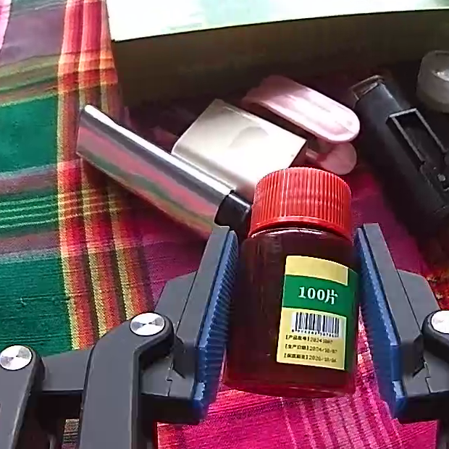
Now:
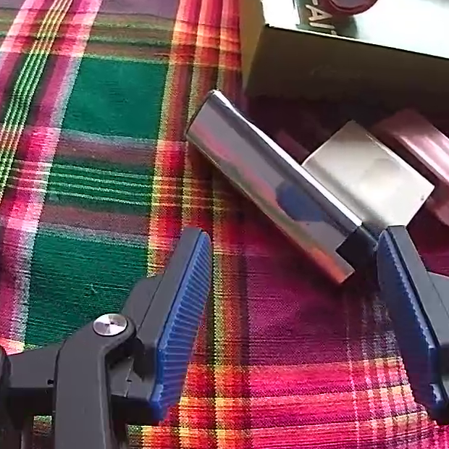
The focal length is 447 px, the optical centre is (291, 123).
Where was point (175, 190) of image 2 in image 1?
[76, 202]
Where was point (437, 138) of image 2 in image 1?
[304, 94]
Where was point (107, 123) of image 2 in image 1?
[13, 160]
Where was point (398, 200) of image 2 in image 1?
[267, 162]
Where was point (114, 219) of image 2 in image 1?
[30, 239]
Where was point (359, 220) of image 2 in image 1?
[228, 189]
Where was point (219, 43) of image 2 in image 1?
[99, 63]
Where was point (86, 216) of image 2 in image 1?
[8, 243]
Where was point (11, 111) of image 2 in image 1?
out of view
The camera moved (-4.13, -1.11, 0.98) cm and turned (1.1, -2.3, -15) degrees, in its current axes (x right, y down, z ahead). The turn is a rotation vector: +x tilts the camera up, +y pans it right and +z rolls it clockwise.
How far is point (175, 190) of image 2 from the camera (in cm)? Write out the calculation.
Match in image 1: (76, 202)
Lens distortion: too large to triangulate
Depth by eye ≈ 14.7 cm
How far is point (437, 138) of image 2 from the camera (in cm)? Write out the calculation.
Match in image 1: (304, 94)
Lens distortion: too large to triangulate
Depth by eye ≈ 16.4 cm
